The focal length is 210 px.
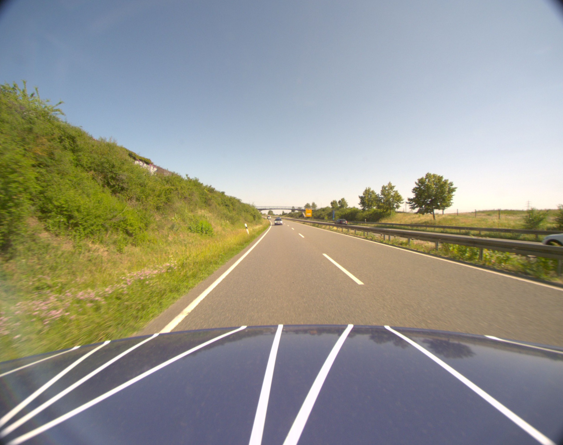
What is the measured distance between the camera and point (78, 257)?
6.58 m

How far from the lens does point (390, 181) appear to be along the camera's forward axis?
148ft

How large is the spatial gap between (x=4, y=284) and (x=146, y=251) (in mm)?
4928

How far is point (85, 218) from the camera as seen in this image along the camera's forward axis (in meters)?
7.57

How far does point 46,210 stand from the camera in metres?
6.90

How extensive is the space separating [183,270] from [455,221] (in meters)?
35.3

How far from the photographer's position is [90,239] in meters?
7.66

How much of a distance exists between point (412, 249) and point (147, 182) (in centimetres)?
1733

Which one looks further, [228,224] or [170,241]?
[228,224]

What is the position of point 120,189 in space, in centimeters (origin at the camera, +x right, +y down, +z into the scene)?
(-951, -196, 1222)

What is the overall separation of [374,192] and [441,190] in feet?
93.0

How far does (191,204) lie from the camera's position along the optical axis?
23.6 m

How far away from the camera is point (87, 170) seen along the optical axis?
11.1m

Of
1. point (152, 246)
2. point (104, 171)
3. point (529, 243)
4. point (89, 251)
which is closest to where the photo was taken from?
point (89, 251)

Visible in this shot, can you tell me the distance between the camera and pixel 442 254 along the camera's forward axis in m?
8.94

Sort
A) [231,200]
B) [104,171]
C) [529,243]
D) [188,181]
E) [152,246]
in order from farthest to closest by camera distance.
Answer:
[231,200], [188,181], [529,243], [104,171], [152,246]

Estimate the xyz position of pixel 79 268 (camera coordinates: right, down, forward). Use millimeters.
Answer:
(-6146, 1390, 6295)

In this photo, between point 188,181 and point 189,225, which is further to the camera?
point 188,181

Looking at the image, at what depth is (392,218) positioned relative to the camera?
142 feet

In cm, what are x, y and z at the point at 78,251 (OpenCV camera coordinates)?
(-669, 95, 682)

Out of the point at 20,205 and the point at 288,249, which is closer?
the point at 20,205

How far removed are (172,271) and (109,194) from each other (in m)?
8.41

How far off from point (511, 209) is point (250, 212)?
75.5 meters
